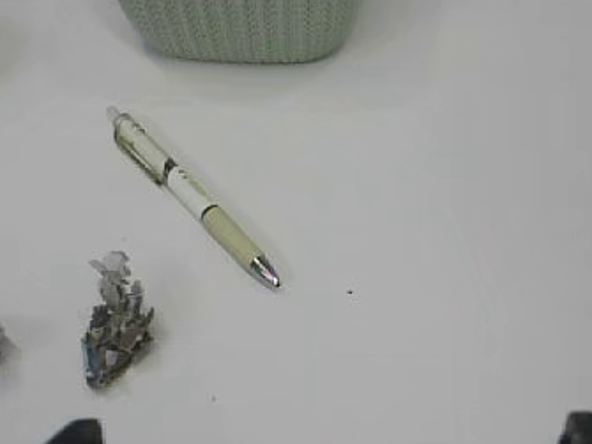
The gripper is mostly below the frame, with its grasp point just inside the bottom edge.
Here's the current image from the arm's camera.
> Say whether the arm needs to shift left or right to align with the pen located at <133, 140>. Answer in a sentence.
The pen located at <133, 140> is positioned to the gripper's left.
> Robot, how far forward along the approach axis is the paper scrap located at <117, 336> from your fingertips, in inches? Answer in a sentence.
Ignoring sideways offset, the paper scrap located at <117, 336> is ahead of the fingertips along the gripper's pointing direction by 8.6 inches.
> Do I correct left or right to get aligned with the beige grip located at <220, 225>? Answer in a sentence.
Horizontally, the beige grip located at <220, 225> is offset from the gripper to the left.
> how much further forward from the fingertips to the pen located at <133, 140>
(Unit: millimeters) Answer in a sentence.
The forward distance from the fingertips along the approach axis to the pen located at <133, 140> is 329 millimeters.
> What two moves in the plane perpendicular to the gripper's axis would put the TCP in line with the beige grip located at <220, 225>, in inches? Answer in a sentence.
Aligning the claw with the beige grip located at <220, 225> in the gripper frame takes 1.8 inches to the left and 3.2 inches down.
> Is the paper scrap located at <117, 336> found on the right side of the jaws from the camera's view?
No.
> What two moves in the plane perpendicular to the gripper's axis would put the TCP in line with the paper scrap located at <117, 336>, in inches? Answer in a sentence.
The sideways and vertical offset from the gripper's axis to the paper scrap located at <117, 336> is 3.3 inches to the left and 4.2 inches down.
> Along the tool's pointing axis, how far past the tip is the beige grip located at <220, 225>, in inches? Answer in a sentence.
Along where the gripper points, the separation between its tips and the beige grip located at <220, 225> is 11.0 inches.
